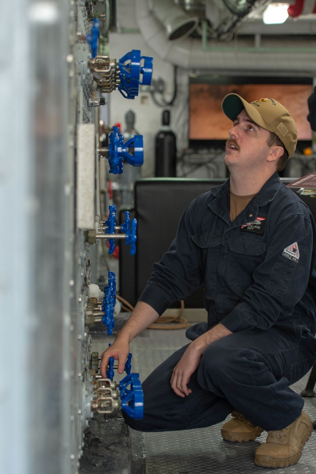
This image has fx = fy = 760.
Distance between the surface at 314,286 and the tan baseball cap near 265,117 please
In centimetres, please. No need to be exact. Somewhere around 53 centimetres.
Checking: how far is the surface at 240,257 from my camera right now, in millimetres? Estimated at 2243 millimetres.
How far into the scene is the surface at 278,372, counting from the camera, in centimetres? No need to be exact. 214 centimetres from the camera.
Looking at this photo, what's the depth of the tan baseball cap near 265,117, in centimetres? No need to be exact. About 228 centimetres from the camera.
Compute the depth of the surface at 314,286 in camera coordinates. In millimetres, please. It's 2277 millimetres away.
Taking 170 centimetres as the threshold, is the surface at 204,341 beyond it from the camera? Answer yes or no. Yes.
